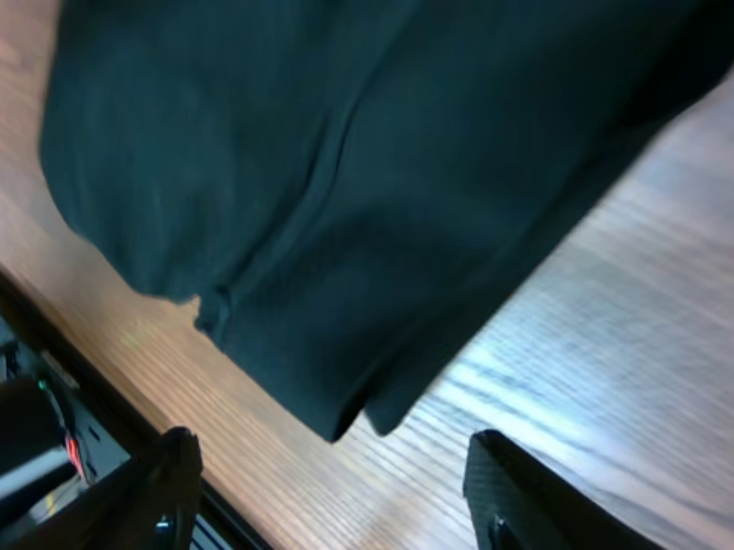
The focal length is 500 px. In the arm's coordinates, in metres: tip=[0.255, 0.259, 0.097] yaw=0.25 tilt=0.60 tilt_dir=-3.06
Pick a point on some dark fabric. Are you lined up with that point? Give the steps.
Dark fabric: pixel (328, 162)
Spot straight below the gripper: (498, 290)
Gap right in the picture ≈ -0.072 m
Gap up in the picture ≈ 0.040 m
Picture right, in the arm's axes = (cos(yaw), sin(yaw)) = (cos(0.25), sin(0.25)) = (0.969, 0.247)
Picture up, in the arm's axes = (-sin(yaw), cos(yaw)) = (-0.247, 0.969)
Move = gap right × picture right + gap up × picture up = -0.072 × (0.969, 0.247) + 0.040 × (-0.247, 0.969) = (-0.080, 0.021) m
New position = tip + move = (0.255, 0.259) + (-0.080, 0.021) = (0.175, 0.280) m
Length of the move = √((-0.080)² + 0.021²) = 0.083 m
Lined up (within 0.02 m)? 0.083 ≥ 0.02, so no
